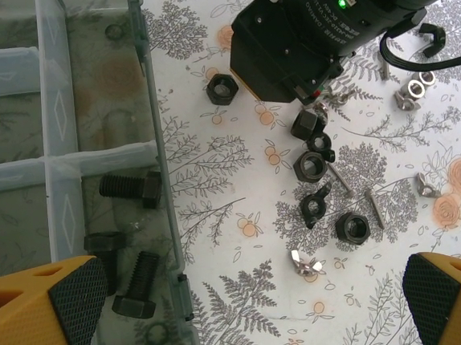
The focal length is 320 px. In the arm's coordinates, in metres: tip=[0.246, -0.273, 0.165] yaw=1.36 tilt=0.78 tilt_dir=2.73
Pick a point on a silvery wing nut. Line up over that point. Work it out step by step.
Silvery wing nut: at (308, 265)
Spot straight below the gripper: (215, 262)
Error right in the picture ≈ 0.070 m
Error up in the picture ≈ -0.004 m
Picture right, in the arm's axes = (cos(yaw), sin(yaw)) = (cos(1.36), sin(1.36)) = (0.209, 0.978)
Picture up, in the arm's axes = (-sin(yaw), cos(yaw)) = (-0.978, 0.209)
Move = error right × picture right + error up × picture up = 0.070 × (0.209, 0.978) + (-0.004) × (-0.978, 0.209) = (0.019, 0.068) m
Target = tip + move = (0.246, -0.273) + (0.019, 0.068) = (0.265, -0.205) m
Distance to move = √(0.019² + 0.068²) = 0.071 m
Lined up to begin with (within 0.02 m)? 0.071 ≥ 0.02, so no
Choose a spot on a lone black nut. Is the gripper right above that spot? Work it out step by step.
Lone black nut: at (221, 88)
Spot straight below the gripper: (215, 262)
Error right in the picture ≈ 0.001 m
Error up in the picture ≈ 0.141 m
Picture right, in the arm's axes = (cos(yaw), sin(yaw)) = (cos(1.36), sin(1.36)) = (0.209, 0.978)
Picture up, in the arm's axes = (-sin(yaw), cos(yaw)) = (-0.978, 0.209)
Move = error right × picture right + error up × picture up = 0.001 × (0.209, 0.978) + 0.141 × (-0.978, 0.209) = (-0.138, 0.030) m
Target = tip + move = (0.246, -0.273) + (-0.138, 0.030) = (0.108, -0.243) m
Distance to move = √((-0.138)² + 0.030²) = 0.141 m
Lined up (within 0.02 m)? 0.141 ≥ 0.02, so no
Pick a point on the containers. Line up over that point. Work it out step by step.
Containers: at (55, 121)
Spot straight below the gripper: (215, 262)
Error right in the picture ≈ -0.107 m
Error up in the picture ≈ 0.086 m
Picture right, in the arm's axes = (cos(yaw), sin(yaw)) = (cos(1.36), sin(1.36)) = (0.209, 0.978)
Picture up, in the arm's axes = (-sin(yaw), cos(yaw)) = (-0.978, 0.209)
Move = error right × picture right + error up × picture up = -0.107 × (0.209, 0.978) + 0.086 × (-0.978, 0.209) = (-0.106, -0.087) m
Target = tip + move = (0.246, -0.273) + (-0.106, -0.087) = (0.140, -0.360) m
Distance to move = √((-0.106)² + (-0.087)²) = 0.137 m
Lined up to begin with (within 0.02 m)? 0.137 ≥ 0.02, so no
